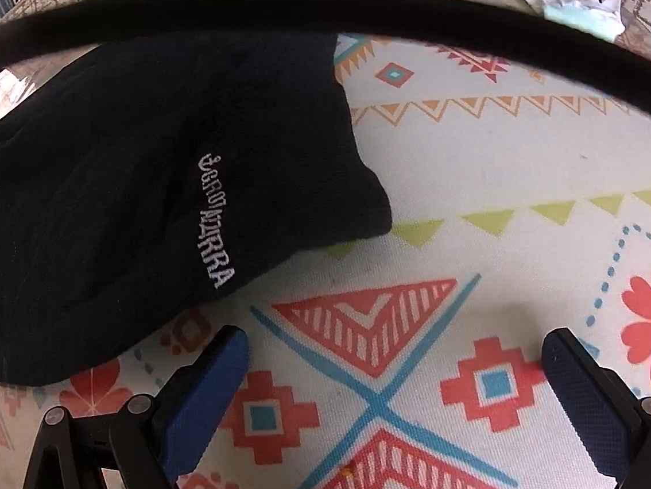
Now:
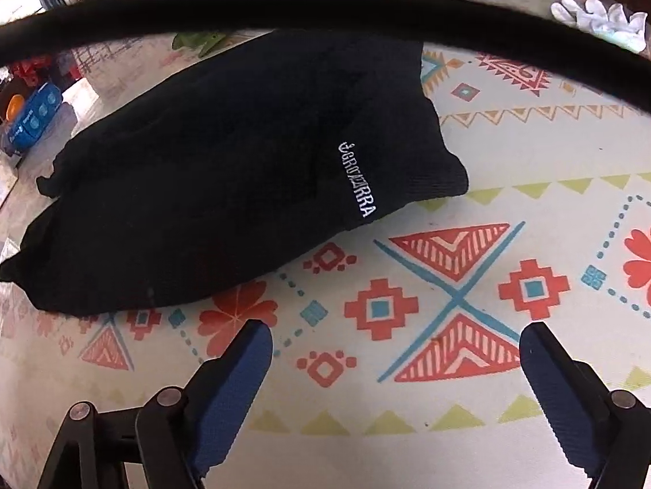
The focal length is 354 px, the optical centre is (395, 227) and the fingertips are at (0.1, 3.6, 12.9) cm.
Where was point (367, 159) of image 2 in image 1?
[237, 180]
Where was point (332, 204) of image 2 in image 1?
[183, 256]
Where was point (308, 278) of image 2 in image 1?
[167, 362]
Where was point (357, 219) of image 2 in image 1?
[211, 285]
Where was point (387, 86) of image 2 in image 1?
[282, 69]
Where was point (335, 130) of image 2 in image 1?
[202, 136]
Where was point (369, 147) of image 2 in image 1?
[243, 161]
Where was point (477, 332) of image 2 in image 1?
[410, 456]
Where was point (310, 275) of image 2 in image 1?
[169, 357]
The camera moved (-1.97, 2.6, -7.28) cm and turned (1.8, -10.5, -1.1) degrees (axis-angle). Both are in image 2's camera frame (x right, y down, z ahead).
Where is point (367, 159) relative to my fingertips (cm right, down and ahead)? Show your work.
Match in image 1: (237, 180)
Lens distortion: too large to triangulate
Estimated depth ≈ 20.1 cm
Right of the camera = (x − centre x) × depth ÷ focal length = (367 − 395) × 20.1 ÷ 354 = -1.6 cm
Down from the camera = (y − centre y) × depth ÷ focal length = (159 − 227) × 20.1 ÷ 354 = -3.9 cm
From the fingertips = (right, down, depth) − fingertips = (-1.6, -3.9, 20.1) − (0.1, 3.6, 12.9) = (-1.7, -7.5, 7.2) cm
Is that point where the fingertips would close? no
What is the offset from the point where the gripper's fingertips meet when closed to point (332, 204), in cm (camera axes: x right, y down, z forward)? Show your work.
Match in image 1: (183, 256)
Lens distortion: too large to triangulate
Estimated depth ≈ 17.8 cm
Right of the camera = (x − centre x) × depth ÷ focal length = (332 − 395) × 17.8 ÷ 354 = -3.2 cm
Down from the camera = (y − centre y) × depth ÷ focal length = (204 − 227) × 17.8 ÷ 354 = -1.2 cm
From the fingertips = (right, down, depth) − fingertips = (-3.2, -1.2, 17.8) − (0.1, 3.6, 12.9) = (-3.3, -4.8, 4.9) cm
Is that point where the fingertips would close? no
